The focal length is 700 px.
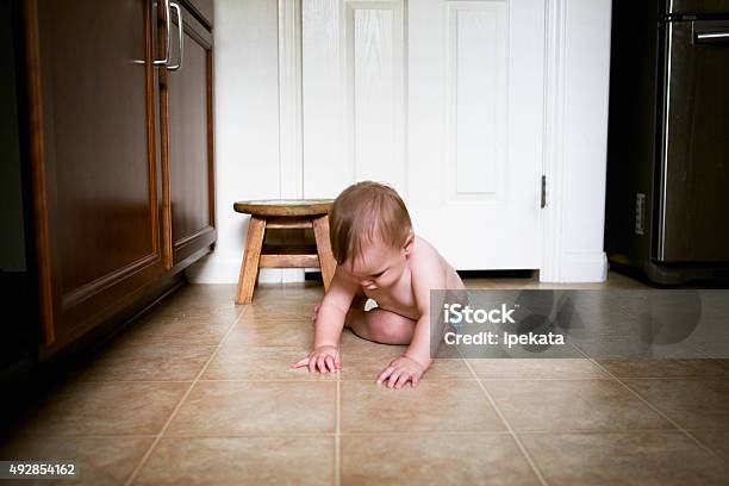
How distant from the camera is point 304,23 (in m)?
2.24

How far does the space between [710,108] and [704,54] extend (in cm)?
16

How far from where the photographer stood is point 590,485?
2.72 ft

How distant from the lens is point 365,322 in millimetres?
1580

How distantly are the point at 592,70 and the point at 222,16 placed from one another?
1.22 meters

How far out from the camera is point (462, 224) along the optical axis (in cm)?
235

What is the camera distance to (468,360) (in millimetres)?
1405

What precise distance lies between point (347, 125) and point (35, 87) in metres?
1.47

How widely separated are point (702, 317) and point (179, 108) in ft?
4.62

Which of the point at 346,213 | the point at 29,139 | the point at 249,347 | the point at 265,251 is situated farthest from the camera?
the point at 265,251

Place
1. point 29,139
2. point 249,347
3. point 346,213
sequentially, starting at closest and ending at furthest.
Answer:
point 29,139 < point 346,213 < point 249,347

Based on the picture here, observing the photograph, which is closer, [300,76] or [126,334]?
[126,334]

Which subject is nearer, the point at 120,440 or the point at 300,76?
the point at 120,440

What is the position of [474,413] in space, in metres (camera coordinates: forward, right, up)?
(1.08, 0.17, -0.26)

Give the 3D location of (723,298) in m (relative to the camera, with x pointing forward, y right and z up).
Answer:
(2.05, 1.05, -0.16)

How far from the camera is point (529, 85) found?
7.60ft

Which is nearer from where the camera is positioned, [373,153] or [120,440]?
[120,440]

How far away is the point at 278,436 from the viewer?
0.99 metres

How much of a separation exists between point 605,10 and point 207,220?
4.74 feet

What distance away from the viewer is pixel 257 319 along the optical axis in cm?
178

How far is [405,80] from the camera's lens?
229cm

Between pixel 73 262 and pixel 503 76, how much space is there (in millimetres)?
1662

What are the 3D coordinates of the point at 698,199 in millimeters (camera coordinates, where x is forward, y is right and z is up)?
(2111, 1003, 130)
